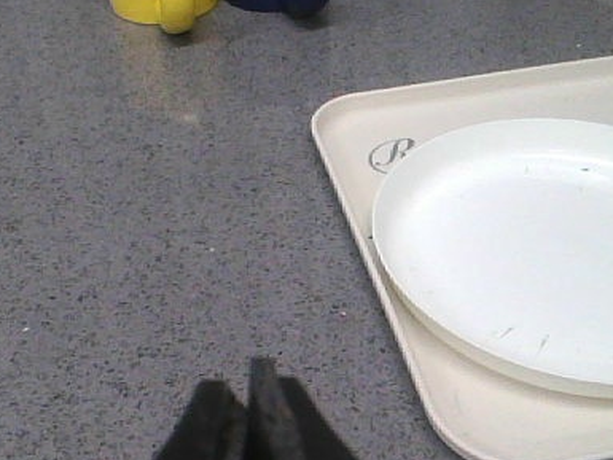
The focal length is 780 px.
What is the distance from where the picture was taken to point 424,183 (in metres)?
0.427

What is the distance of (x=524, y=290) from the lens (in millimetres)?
369

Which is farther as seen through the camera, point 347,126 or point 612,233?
point 347,126

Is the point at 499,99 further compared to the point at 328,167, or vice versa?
the point at 499,99

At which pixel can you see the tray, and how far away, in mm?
[483,435], 312 mm

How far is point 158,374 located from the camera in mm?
335

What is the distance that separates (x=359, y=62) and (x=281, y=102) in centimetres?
7.0

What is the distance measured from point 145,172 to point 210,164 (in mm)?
38

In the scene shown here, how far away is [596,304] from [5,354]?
10.49 inches

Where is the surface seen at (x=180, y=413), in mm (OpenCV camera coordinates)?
(-52, 76, 320)

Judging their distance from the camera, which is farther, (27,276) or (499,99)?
(499,99)

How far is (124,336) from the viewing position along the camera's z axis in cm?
35.1

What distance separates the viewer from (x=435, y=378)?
333 mm

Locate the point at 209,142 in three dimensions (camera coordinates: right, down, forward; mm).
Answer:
(-59, -53, 471)

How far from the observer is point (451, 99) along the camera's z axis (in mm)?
497

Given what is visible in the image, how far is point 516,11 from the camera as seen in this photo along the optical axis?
59.3cm

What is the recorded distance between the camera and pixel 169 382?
0.331 meters

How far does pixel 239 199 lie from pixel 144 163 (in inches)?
2.69
